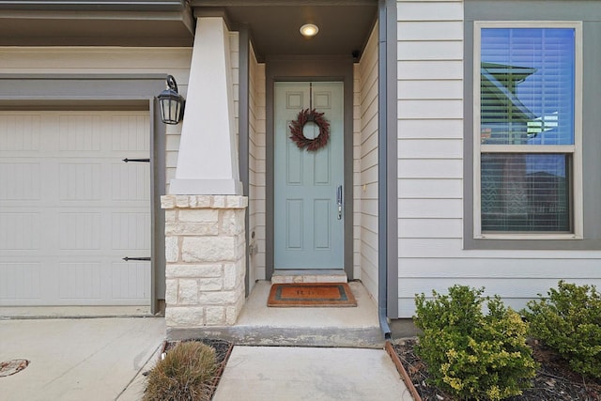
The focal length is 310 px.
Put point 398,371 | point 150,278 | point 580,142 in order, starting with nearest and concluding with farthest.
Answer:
point 398,371, point 580,142, point 150,278

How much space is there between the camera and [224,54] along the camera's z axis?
2.51 meters

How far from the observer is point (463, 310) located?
1879mm

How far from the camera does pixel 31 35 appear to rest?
8.75 ft

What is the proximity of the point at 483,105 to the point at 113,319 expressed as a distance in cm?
360

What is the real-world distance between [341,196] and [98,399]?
2547 millimetres

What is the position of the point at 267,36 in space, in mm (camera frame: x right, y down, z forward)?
(-313, -1545, 2881)

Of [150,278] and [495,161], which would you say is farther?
[150,278]

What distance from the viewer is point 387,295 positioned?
92.7 inches

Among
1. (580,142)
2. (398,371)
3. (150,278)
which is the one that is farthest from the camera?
(150,278)

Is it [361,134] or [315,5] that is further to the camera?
[361,134]

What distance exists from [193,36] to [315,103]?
4.47 ft

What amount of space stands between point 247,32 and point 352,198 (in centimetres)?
189

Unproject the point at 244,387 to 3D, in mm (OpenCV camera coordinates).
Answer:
(-335, 1120, 1837)

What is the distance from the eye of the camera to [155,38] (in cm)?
268

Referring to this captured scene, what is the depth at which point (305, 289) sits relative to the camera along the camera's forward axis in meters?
3.02

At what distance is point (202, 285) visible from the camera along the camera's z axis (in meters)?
2.30

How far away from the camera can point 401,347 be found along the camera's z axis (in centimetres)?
223

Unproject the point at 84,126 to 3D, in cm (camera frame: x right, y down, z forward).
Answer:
(-207, -71, 294)

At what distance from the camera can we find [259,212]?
3.31m

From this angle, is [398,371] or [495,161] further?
[495,161]

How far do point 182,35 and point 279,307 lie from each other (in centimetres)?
246

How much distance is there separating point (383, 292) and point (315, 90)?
223 centimetres
